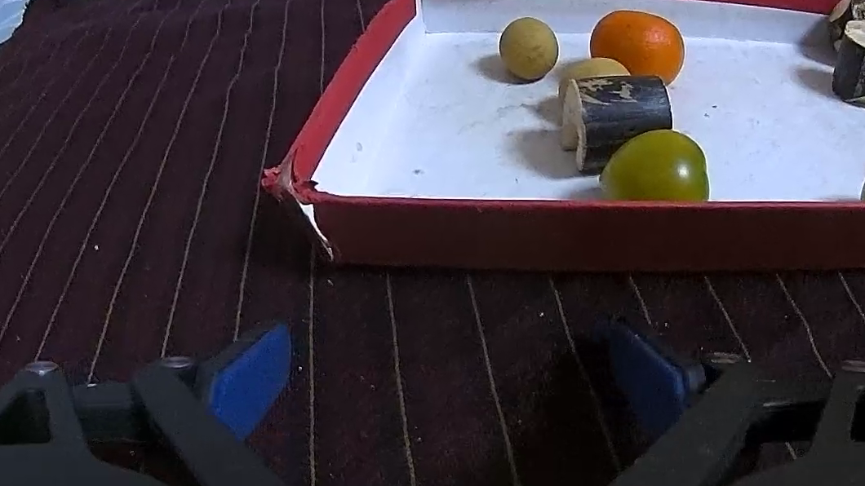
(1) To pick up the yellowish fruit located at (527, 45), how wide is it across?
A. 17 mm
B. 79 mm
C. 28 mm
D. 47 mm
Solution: C
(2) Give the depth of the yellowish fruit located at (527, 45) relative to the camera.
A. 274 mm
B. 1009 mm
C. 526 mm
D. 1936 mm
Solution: A
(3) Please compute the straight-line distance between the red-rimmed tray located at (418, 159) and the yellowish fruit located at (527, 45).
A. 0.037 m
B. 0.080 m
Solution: B
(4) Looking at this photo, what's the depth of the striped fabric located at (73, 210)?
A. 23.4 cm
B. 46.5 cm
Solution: A
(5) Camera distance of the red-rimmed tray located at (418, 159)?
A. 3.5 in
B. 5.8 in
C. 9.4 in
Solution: C
